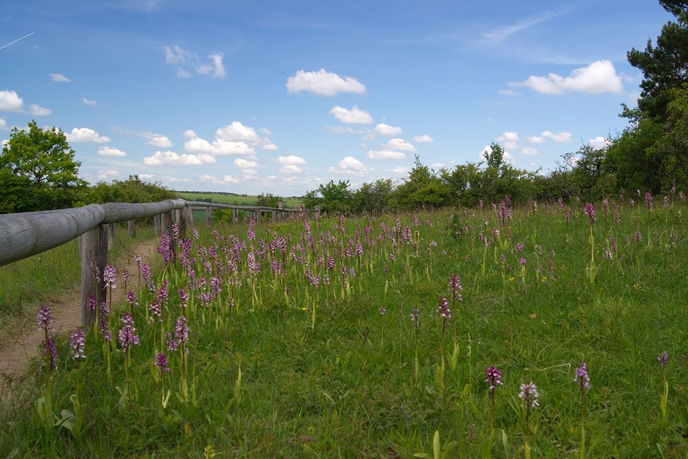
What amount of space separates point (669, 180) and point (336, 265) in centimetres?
1629

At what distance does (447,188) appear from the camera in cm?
3825

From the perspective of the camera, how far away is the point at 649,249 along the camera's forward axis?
565 cm

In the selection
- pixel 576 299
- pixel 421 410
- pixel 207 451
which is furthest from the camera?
pixel 576 299

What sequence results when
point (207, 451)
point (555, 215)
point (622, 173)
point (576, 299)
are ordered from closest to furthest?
point (207, 451) → point (576, 299) → point (555, 215) → point (622, 173)

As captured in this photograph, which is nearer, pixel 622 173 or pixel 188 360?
pixel 188 360

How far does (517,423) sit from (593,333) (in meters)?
1.50

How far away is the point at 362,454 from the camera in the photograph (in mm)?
2303

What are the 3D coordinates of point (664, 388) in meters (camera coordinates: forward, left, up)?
(2.82, -2.02, -1.00)

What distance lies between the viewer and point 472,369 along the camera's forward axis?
3.19 m

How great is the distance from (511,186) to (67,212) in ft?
126

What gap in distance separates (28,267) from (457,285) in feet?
25.4

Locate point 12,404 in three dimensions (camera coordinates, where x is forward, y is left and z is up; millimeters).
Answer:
(2564, 1909, -1005)

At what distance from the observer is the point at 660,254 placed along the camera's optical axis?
216 inches

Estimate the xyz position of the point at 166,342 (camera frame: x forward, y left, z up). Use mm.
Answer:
(3588, 1426, -908)

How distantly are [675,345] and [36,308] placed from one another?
6.24 metres

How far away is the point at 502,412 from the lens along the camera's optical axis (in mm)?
2686

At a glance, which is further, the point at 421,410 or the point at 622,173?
the point at 622,173

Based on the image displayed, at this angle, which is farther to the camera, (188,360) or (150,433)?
(188,360)

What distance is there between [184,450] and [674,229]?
735cm

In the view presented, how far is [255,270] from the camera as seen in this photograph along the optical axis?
491cm

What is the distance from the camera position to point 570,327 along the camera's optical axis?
3816 mm

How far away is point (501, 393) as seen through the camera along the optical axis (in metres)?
2.84
